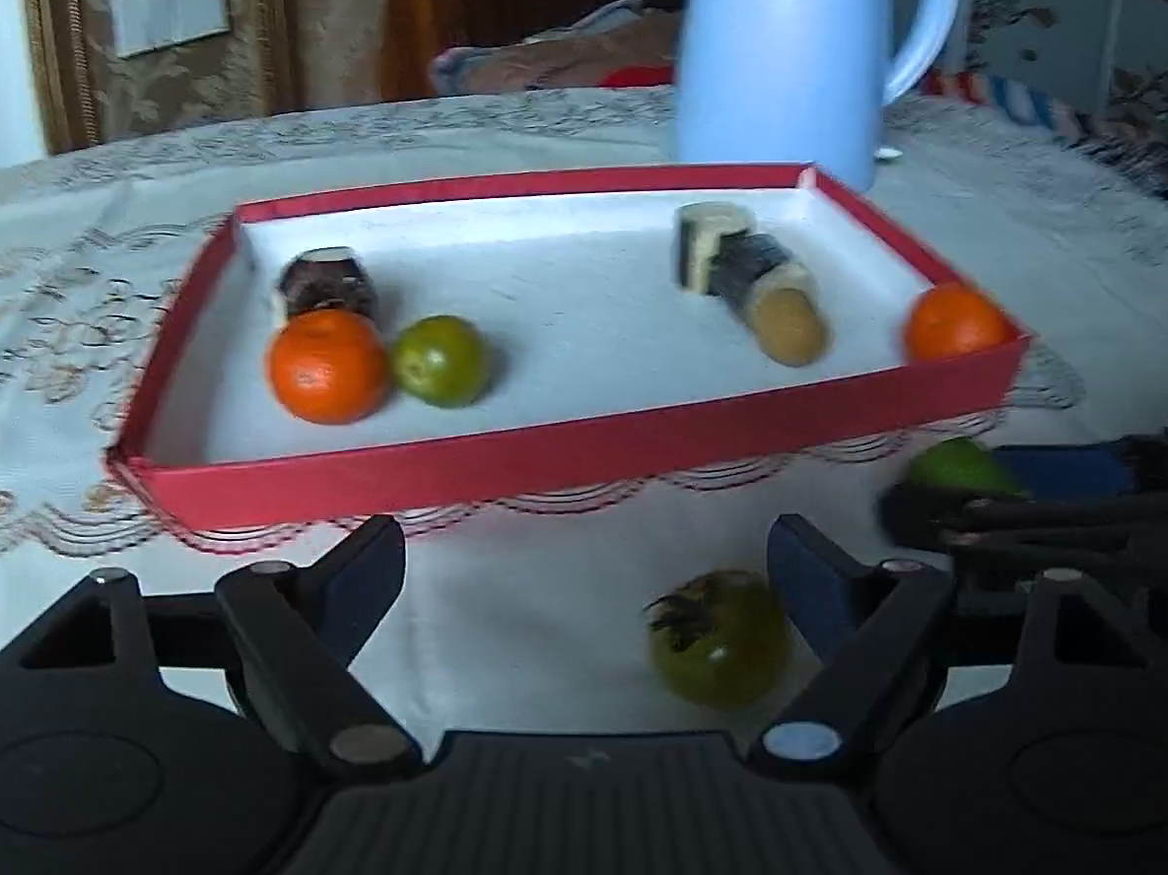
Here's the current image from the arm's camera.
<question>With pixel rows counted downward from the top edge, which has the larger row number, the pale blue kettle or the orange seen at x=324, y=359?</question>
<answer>the orange</answer>
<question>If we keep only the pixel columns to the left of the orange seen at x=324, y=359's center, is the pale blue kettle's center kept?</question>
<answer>no</answer>
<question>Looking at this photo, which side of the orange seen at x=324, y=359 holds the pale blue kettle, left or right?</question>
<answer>right</answer>
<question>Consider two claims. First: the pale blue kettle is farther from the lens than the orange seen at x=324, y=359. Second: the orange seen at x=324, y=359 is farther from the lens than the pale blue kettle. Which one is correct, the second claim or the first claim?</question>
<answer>the first claim</answer>
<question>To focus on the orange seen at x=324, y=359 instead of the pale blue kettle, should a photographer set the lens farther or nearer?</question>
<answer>nearer</answer>
